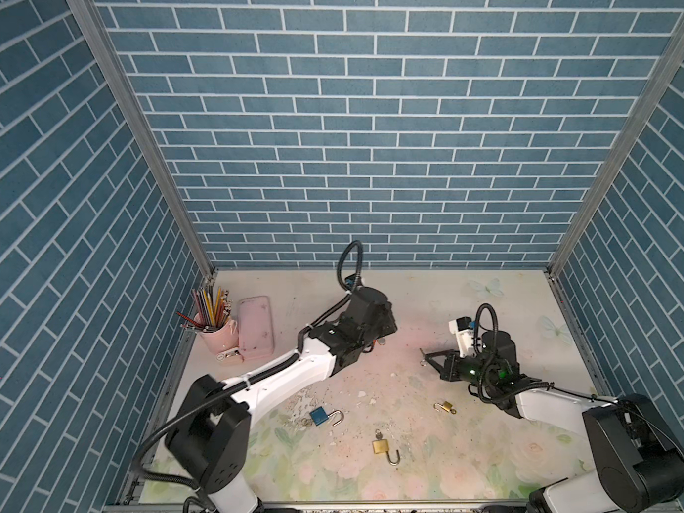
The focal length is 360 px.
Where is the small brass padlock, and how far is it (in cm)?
(446, 406), 92.6 cm
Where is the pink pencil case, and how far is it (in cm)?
(254, 312), 110.0 cm
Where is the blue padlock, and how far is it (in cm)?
(319, 416), 89.4 cm
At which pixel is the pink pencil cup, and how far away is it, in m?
(225, 338), 0.985 m
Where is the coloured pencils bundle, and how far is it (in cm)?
(212, 310), 97.1 cm
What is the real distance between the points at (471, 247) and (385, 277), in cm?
30.3
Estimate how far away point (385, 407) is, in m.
0.927
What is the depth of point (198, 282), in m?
1.233
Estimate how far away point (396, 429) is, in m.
0.893
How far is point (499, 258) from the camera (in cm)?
124.3
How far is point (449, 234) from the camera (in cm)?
115.8
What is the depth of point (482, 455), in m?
0.855
